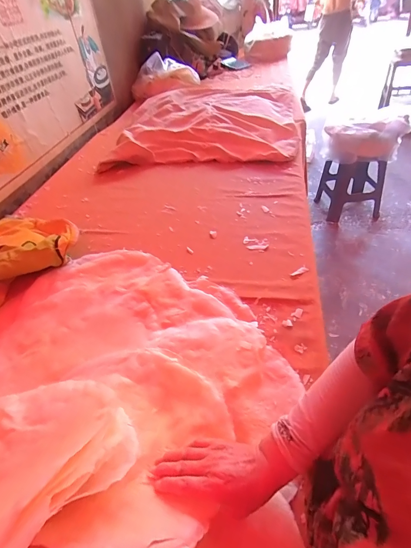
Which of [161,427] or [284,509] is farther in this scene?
[161,427]

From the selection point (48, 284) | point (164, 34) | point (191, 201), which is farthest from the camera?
point (164, 34)

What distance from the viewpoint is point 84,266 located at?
82.1 cm

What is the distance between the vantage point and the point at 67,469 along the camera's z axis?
31.5 cm

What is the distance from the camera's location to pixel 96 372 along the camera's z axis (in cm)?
58.6

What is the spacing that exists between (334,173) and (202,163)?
64.55 inches

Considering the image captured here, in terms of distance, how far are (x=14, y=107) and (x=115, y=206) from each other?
544mm

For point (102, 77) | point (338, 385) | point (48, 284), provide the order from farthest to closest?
1. point (102, 77)
2. point (48, 284)
3. point (338, 385)

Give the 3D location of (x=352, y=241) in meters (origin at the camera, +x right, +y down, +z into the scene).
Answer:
(0.955, -0.208, 2.037)

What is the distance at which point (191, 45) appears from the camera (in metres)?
2.266

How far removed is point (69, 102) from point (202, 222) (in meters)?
1.031

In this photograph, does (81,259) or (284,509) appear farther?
(81,259)

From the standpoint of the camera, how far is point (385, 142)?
1906 millimetres

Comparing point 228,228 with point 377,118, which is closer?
point 228,228

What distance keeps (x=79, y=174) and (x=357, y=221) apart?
182.4 centimetres

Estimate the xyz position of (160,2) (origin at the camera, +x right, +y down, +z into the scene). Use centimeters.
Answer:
(-31.9, -192.3, 222.0)

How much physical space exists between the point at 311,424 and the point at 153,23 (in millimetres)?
2737

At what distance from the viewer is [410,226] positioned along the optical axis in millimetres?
2170

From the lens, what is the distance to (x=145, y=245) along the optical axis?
0.869 m

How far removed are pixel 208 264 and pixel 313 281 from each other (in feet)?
0.838

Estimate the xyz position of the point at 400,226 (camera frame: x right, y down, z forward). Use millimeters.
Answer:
(1350, -330, 2171)

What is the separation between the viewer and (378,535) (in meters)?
0.221

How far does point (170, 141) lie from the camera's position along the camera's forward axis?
129.5 centimetres
